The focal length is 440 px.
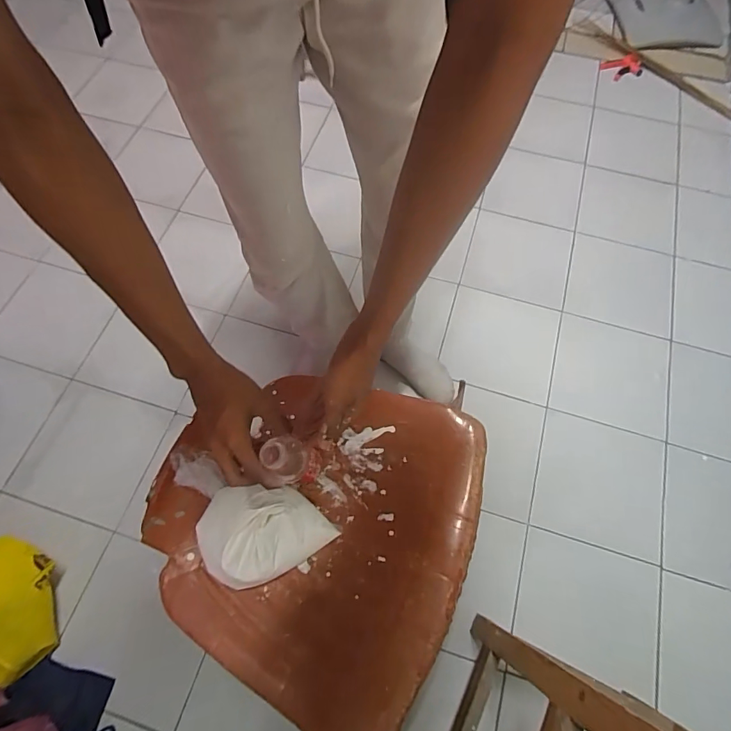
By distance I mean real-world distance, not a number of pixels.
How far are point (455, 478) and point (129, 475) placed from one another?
0.757 meters

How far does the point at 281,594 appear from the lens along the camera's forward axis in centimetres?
59.4

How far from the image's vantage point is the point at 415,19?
493 millimetres

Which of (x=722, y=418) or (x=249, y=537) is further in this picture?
(x=722, y=418)

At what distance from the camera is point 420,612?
0.558 metres

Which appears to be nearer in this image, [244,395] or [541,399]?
[244,395]

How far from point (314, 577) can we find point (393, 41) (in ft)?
2.206

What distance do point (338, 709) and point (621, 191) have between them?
155.5 cm

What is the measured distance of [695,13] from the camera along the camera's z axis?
165.1 centimetres

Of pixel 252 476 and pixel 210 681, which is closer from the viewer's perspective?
pixel 252 476

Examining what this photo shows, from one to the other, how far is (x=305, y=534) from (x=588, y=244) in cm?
120.6

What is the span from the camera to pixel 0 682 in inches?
30.96

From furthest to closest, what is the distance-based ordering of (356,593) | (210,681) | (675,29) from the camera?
1. (675,29)
2. (210,681)
3. (356,593)

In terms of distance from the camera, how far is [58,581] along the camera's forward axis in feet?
2.984

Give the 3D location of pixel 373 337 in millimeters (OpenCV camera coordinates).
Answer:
(8, -27, 418)

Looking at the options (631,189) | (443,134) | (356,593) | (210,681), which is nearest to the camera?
(443,134)

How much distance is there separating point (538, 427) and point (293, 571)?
0.725 meters

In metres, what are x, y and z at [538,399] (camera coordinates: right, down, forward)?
(0.440, 0.086, 1.127)

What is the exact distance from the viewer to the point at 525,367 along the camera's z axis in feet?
3.857

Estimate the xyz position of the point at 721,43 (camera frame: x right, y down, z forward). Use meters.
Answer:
(1.305, -1.182, 1.630)

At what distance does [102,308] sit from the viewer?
133.7 centimetres

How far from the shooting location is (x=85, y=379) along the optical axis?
1086mm

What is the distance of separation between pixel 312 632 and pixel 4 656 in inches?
26.28
